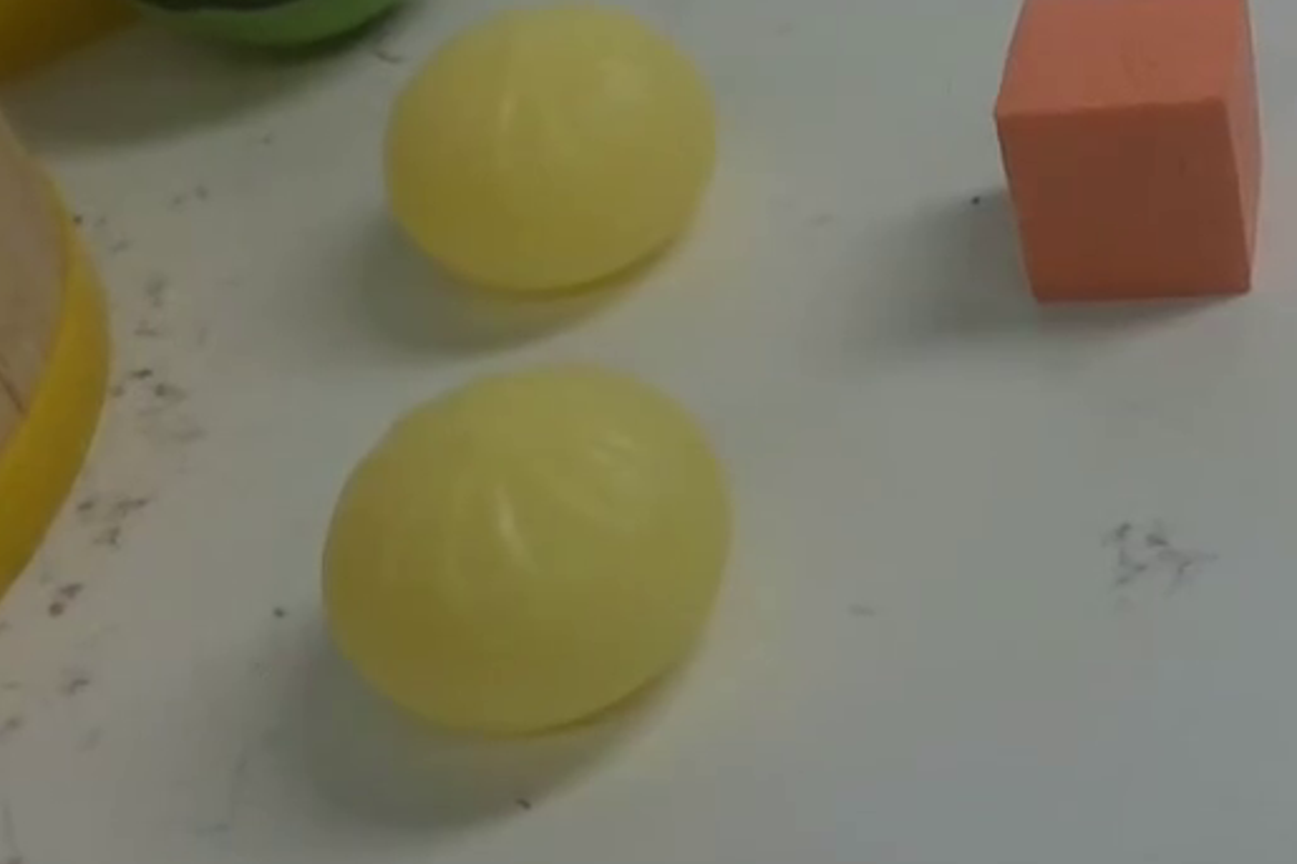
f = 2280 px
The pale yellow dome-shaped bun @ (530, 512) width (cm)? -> Approximately 5.2 cm.
